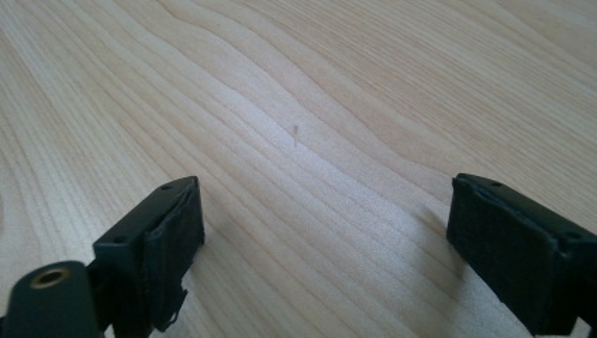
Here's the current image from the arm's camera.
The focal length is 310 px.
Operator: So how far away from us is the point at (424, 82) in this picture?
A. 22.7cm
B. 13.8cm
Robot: B.
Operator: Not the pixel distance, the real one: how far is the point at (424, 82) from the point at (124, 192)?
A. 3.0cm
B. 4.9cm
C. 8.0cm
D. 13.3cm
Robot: D.
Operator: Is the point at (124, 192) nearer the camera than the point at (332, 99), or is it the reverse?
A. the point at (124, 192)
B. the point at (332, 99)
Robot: A.
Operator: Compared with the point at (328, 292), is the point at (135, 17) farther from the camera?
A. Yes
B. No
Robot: A.
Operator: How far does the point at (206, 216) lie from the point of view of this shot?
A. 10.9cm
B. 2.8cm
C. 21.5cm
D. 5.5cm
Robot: A.
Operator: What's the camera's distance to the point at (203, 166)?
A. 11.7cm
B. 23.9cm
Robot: A.
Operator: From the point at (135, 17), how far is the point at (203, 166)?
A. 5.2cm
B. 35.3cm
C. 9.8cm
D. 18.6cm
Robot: C.
